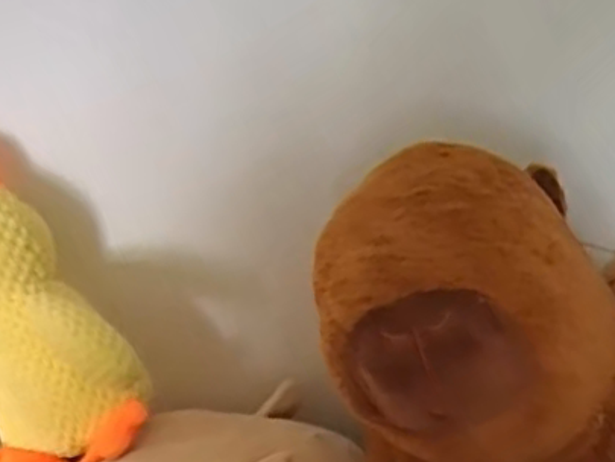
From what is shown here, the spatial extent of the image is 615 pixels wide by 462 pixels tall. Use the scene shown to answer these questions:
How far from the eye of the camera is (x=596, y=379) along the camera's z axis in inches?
16.65

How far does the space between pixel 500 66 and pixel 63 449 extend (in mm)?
452

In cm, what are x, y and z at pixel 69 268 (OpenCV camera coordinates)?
(-16.5, 2.9, 64.6)

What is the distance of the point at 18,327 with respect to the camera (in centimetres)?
56.9

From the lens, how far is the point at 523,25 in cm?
69.7

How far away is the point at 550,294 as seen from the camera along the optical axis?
0.39 metres

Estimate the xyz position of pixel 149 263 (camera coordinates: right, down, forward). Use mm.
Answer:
(-109, 25, 636)

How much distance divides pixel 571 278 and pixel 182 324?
1.098 ft

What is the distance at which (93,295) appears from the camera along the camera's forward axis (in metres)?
0.66

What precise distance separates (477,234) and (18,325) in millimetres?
311

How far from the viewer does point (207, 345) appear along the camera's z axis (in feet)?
2.22

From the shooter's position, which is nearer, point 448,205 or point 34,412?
point 448,205

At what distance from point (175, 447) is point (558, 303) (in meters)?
0.27

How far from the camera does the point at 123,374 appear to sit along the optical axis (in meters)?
0.52

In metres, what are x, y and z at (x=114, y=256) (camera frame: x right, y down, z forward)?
(-0.134, 0.020, 0.643)

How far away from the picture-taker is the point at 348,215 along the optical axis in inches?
17.28

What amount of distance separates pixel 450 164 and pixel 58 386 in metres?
0.30

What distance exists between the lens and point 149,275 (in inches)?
25.21

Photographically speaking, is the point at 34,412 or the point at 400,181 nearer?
the point at 400,181

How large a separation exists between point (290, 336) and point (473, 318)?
31.4 cm
